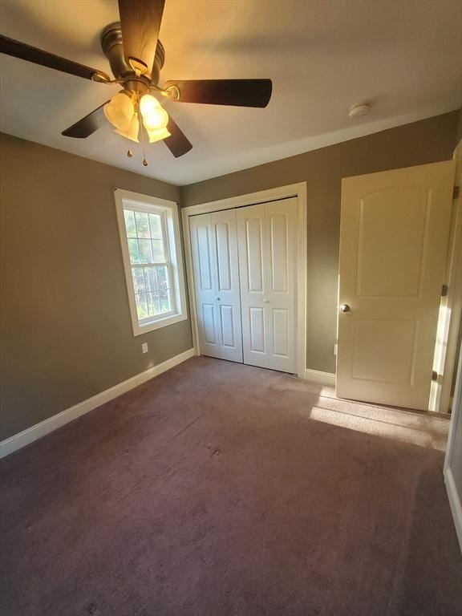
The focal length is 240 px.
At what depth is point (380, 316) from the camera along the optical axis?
213 centimetres

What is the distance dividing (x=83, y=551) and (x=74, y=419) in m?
1.29

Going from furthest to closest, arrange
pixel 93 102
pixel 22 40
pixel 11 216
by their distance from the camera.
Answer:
pixel 11 216 > pixel 93 102 > pixel 22 40

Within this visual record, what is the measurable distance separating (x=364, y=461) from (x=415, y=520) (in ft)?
1.27

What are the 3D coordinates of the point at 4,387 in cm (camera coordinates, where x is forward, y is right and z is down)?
(187, -173, 60)

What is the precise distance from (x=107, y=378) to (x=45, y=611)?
1.71 m

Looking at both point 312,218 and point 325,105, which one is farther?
point 312,218

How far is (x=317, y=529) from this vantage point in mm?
1262

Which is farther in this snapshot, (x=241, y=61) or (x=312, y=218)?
(x=312, y=218)

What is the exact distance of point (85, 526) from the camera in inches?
52.8

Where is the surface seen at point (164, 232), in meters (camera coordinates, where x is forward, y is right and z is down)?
(3.23, -0.87, -1.00)

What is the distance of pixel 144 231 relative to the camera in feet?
9.83

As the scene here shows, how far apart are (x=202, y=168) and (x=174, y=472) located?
2835 mm

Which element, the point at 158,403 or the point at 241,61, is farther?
the point at 158,403

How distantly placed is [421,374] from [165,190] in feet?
11.0

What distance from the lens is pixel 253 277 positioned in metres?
2.96

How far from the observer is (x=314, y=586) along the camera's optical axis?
105 centimetres

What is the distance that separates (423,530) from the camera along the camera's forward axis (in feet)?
4.05

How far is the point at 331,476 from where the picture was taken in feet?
5.10

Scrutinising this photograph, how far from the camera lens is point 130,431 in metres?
2.08

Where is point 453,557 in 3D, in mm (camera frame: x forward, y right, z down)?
(1123, 1022, 1144)

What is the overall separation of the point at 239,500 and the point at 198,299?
2.46 metres

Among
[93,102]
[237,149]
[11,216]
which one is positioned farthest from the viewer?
[237,149]
